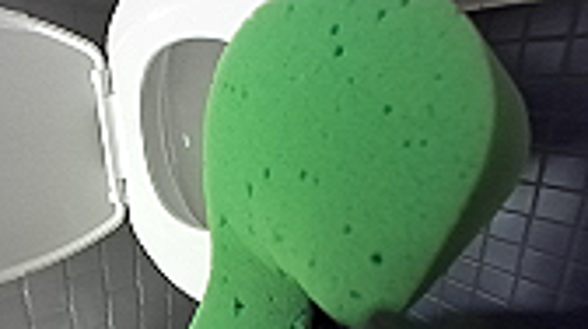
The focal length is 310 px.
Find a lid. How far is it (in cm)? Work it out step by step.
Pixel: (61, 208)
Endpoints: (61, 29), (61, 257)
Span in the image = 257 − 29 = 228 px
Physical span ≈ 32.5 cm
Depth = focal length × physical span ÷ span in the image = 310 × 32.5 ÷ 228 = 44.2 cm
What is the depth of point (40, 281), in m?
0.677
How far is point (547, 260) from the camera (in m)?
0.456
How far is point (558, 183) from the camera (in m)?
0.437
